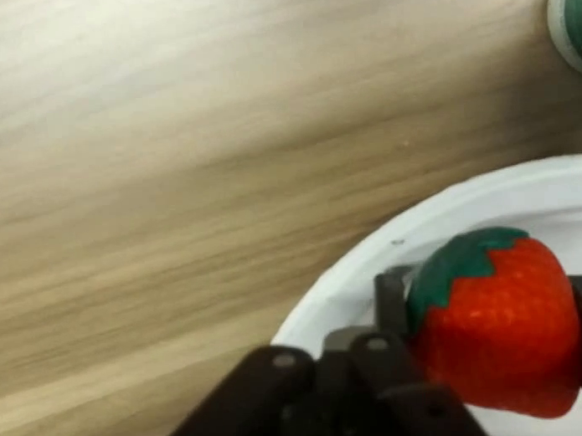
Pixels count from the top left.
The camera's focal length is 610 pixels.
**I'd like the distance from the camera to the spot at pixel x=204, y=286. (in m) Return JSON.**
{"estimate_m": 0.204}

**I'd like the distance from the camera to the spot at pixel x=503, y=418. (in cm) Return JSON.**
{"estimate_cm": 20.7}

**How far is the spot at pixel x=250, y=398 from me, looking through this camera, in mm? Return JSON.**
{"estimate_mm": 108}

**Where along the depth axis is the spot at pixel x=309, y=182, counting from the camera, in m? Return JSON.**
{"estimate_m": 0.194}

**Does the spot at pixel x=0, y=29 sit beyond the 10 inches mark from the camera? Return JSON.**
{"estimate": false}

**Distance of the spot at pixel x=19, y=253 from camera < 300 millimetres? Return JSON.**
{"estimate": true}

